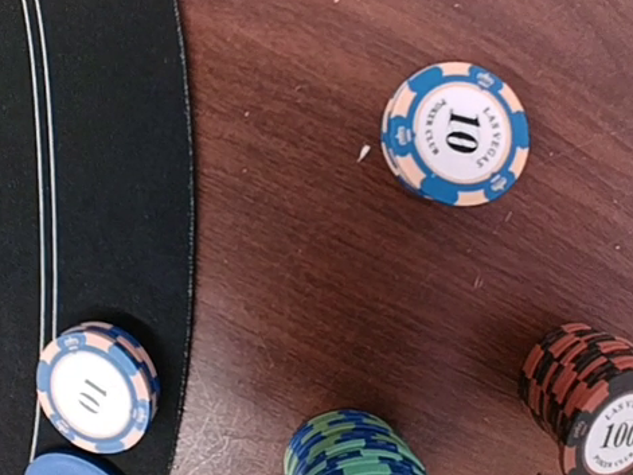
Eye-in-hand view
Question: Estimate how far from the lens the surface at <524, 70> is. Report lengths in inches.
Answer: 5.2 inches

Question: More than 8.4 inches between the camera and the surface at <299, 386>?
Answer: no

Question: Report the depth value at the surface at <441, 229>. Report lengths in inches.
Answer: 5.3 inches

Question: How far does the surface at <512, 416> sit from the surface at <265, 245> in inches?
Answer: 4.0 inches

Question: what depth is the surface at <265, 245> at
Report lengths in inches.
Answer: 5.2 inches

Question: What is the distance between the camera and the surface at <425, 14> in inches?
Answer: 5.1 inches

